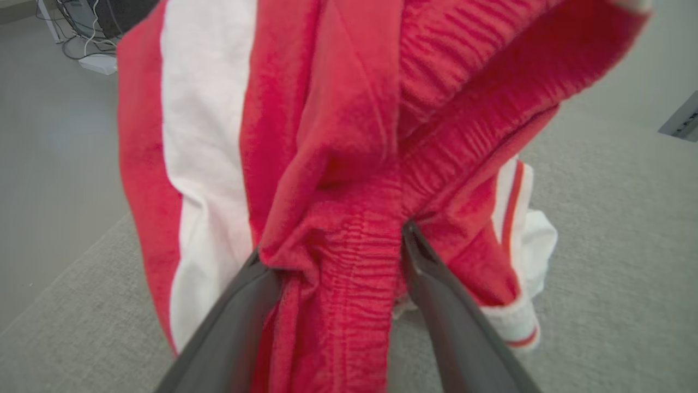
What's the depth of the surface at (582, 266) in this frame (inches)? Estimated at 5.2 inches.
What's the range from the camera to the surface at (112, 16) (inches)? Its depth is about 50.1 inches.
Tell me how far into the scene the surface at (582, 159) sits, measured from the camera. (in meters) Depth: 0.195 meters.
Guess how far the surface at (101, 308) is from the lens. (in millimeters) 129 millimeters from the camera.
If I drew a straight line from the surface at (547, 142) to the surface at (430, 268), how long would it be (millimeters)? 200 millimeters
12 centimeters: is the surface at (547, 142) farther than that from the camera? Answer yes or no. Yes.
